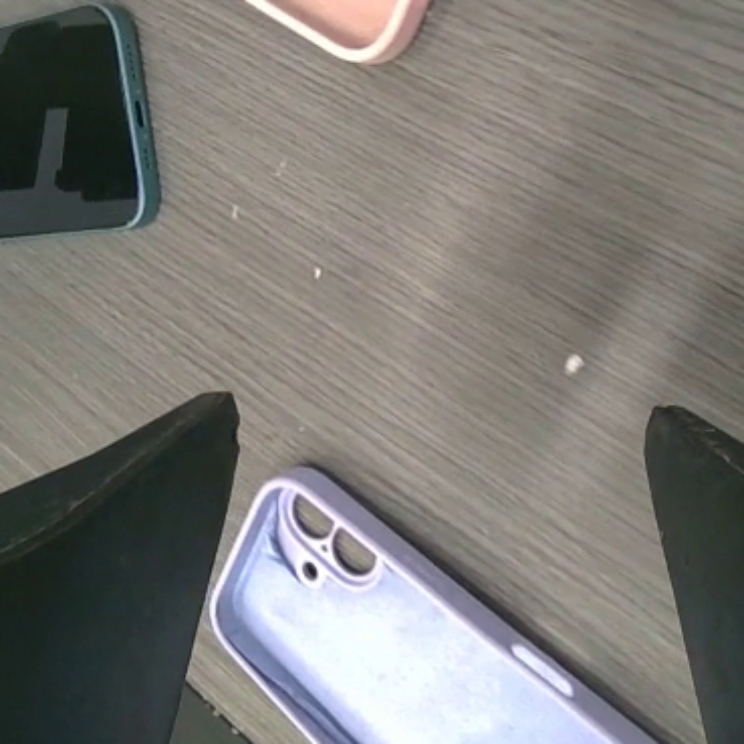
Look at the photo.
Q1. Is the phone case at pixel column 438, row 708 positioned less than 27 cm from the arm's fingertips?
A) No
B) Yes
A1. B

